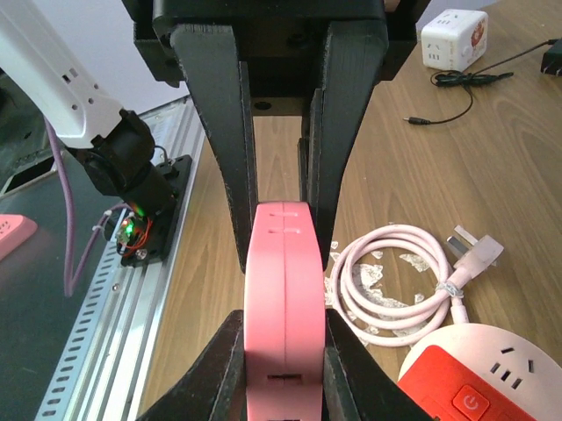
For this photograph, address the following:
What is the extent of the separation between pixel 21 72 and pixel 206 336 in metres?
0.304

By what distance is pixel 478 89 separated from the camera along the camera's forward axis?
416 millimetres

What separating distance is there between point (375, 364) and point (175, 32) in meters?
0.102

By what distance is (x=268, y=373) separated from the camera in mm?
72

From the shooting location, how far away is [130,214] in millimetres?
496

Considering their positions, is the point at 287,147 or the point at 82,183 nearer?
the point at 287,147

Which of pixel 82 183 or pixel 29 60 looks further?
pixel 82 183

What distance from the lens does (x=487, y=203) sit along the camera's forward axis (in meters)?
0.317

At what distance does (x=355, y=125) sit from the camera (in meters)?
0.106

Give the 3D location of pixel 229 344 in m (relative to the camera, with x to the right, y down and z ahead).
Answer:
(-0.011, 0.029, 0.074)

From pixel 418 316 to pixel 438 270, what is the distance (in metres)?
0.044

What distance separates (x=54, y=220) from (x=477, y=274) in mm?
643

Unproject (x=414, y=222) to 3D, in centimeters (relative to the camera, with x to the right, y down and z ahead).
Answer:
(12.9, 1.0, 33.3)

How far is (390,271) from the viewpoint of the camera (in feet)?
1.020

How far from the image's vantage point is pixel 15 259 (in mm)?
563

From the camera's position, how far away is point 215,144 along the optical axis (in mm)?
105

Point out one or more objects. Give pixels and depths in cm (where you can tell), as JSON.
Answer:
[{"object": "thin black cable", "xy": [471, 80]}, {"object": "white cube adapter", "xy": [452, 39], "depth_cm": 41.6}]

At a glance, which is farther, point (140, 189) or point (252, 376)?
point (140, 189)
